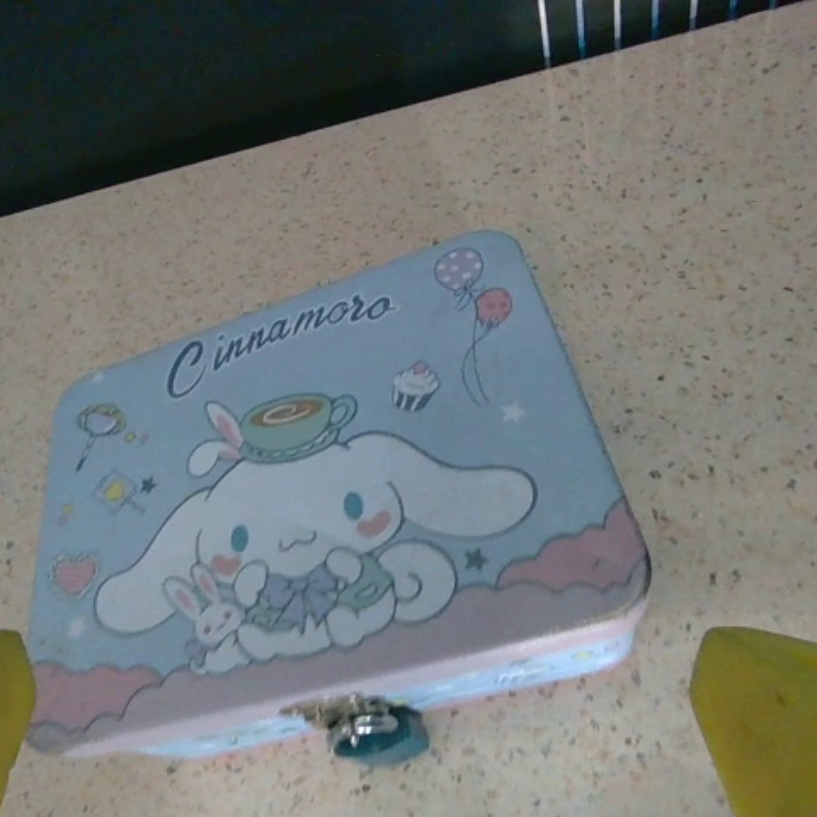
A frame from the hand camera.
Operator: What's the fingertip-to-target distance if the target is the lavender cartoon tin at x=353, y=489? Give it in inches. Round it. Don't use digits.
Robot: four inches
Operator: Guess how far the small metal padlock is from the lens. Give it in inches. Round it. Don't use digits.
Robot: eight inches
Operator: Check the wrist cam and decide if the hand goes up or down to aim at the small metal padlock.
Robot: down
